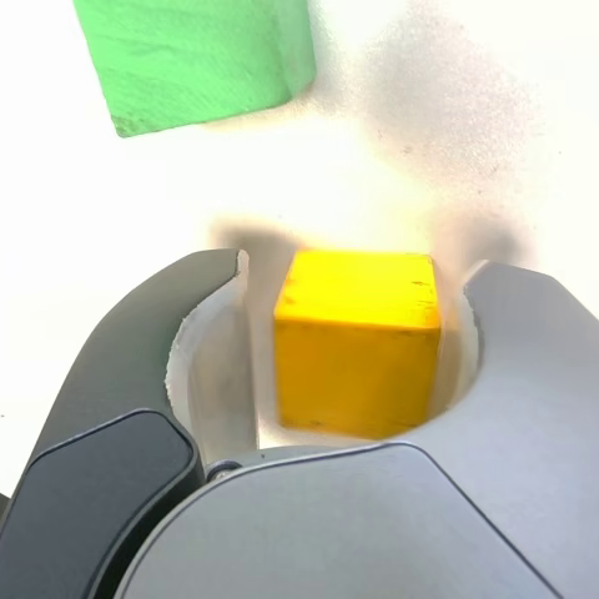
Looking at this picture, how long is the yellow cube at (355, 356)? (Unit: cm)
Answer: 5.4 centimetres
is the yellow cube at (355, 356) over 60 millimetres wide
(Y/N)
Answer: N
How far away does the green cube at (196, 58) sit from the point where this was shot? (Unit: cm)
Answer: 9.6 centimetres
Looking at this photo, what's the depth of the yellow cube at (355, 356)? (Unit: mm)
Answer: 116 millimetres
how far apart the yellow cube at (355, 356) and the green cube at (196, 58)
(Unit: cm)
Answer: 7.4 centimetres
